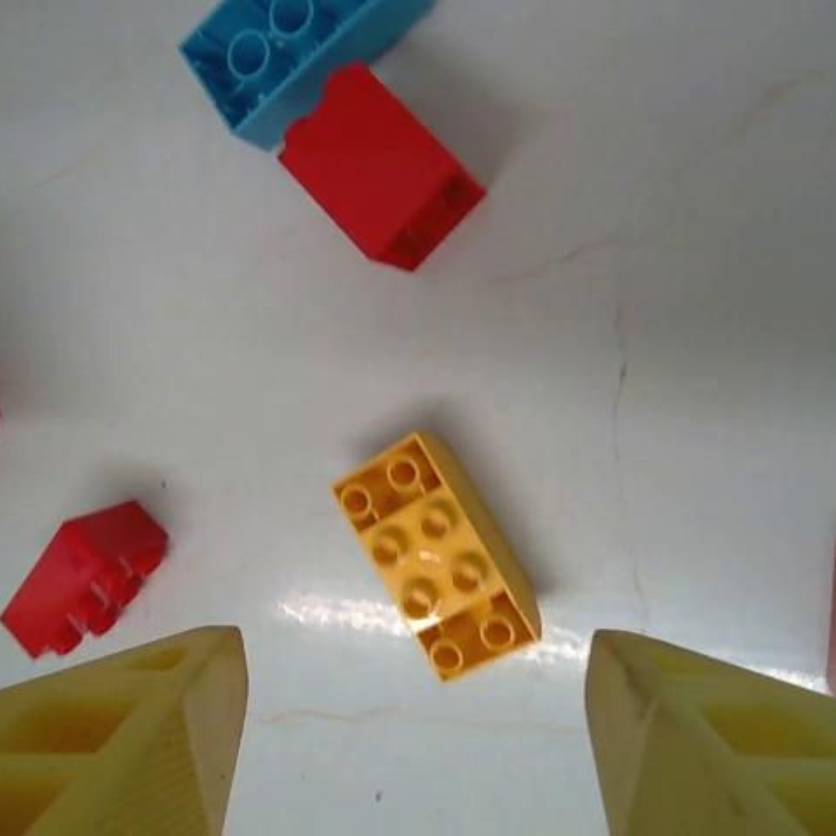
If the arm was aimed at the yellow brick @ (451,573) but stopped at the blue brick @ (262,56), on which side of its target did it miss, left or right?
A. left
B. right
A.
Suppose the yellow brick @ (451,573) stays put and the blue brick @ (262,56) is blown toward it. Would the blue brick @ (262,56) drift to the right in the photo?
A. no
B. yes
B.
